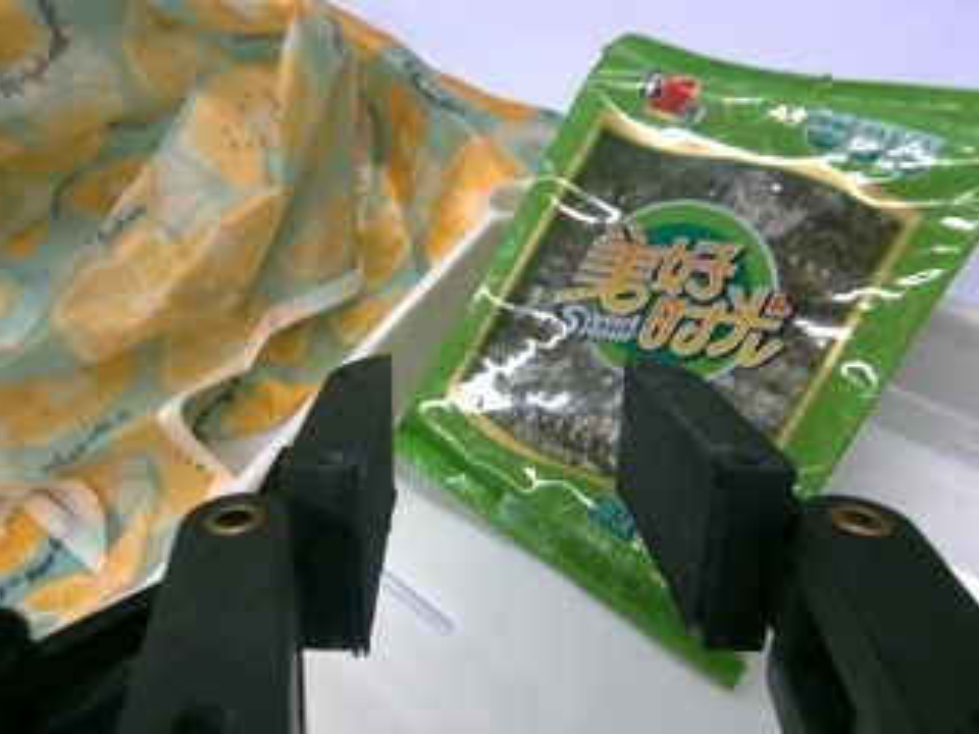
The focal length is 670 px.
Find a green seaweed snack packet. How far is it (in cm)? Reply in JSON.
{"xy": [757, 212], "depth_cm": 16.9}
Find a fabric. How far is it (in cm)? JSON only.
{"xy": [93, 295], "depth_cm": 19.2}
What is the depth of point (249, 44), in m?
0.205
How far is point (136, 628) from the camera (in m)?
0.065
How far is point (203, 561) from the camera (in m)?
0.063
